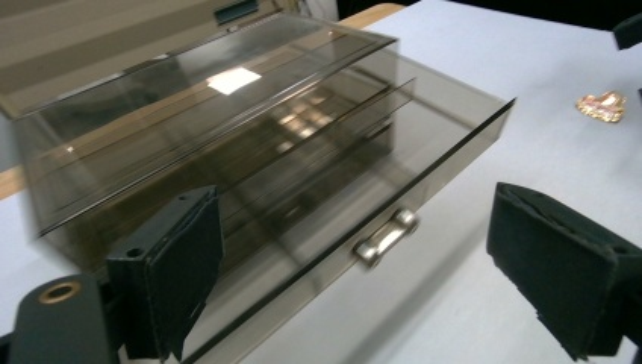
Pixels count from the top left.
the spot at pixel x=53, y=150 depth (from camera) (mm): 187
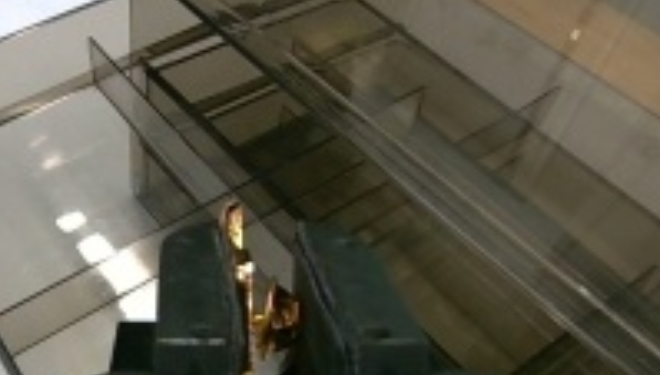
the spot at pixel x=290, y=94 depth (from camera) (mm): 180
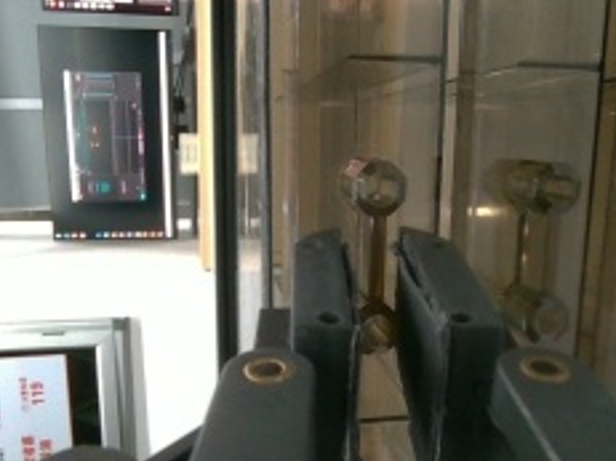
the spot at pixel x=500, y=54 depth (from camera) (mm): 94
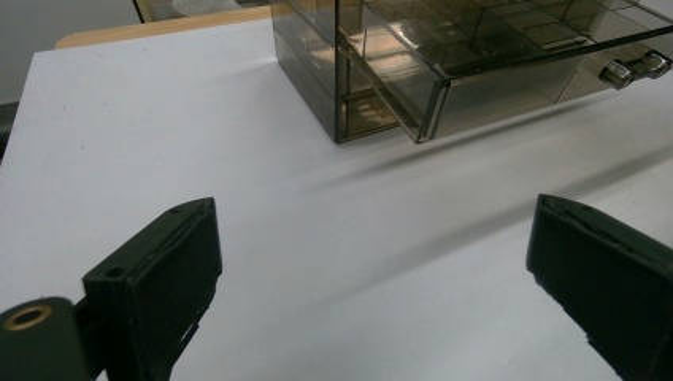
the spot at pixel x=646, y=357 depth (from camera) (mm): 60
